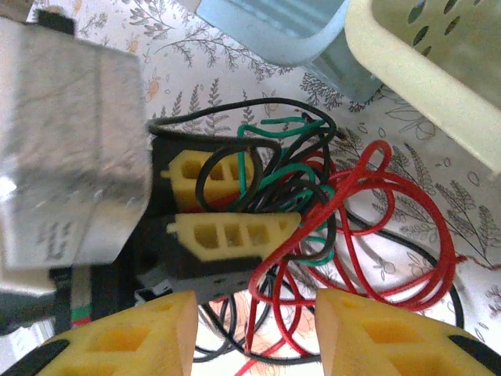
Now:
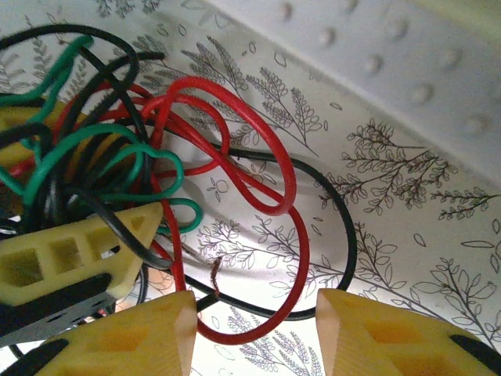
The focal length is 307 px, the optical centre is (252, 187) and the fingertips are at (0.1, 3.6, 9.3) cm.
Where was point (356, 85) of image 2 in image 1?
out of view
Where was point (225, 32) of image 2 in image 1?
[422, 143]
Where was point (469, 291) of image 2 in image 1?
out of view
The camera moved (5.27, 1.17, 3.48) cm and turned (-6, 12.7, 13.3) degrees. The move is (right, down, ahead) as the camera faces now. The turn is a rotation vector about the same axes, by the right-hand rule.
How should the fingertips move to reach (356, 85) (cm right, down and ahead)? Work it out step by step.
Match in image 1: out of view, so can't triangulate
Depth by eye ~ 11.3 cm
Right of the camera = (x - centre x) * depth / focal length = (356 - 252) * 11.3 / 307 = 3.8 cm
Down from the camera = (y - centre y) * depth / focal length = (85 - 187) * 11.3 / 307 = -3.8 cm
Offset = (right, down, depth) - fingertips = (3.8, -3.8, 11.3) - (0.1, 3.6, 9.3) = (3.7, -7.4, 2.0) cm
Between the fingers? no
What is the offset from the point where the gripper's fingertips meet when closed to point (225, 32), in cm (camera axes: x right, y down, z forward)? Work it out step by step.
Match in image 1: (422, 143)
Lens distortion: small
Without the rotation = (422, 143) rotated by (6, -12.7, -13.3) degrees = (328, 87)
Parallax in x = 328 - 225 = 103 px
Pixels from centre = 328 - 252 = 76 px
Depth = (focal length * move right - pixels from centre * move ahead) / parallax = (307 * 5.27 - 76 * 3.48) / 103 = (1617.89 - 264.48) / 103 = 1353.41 / 103 = 13.1 cm
Right of the camera = (x - centre x) * depth / focal length = (225 - 252) * 13.1 / 307 = -1.2 cm
Down from the camera = (y - centre y) * depth / focal length = (32 - 187) * 13.1 / 307 = -6.6 cm
Offset = (right, down, depth) - fingertips = (-1.2, -6.6, 13.1) - (0.1, 3.6, 9.3) = (-1.3, -10.2, 3.8) cm
Between the fingers? no
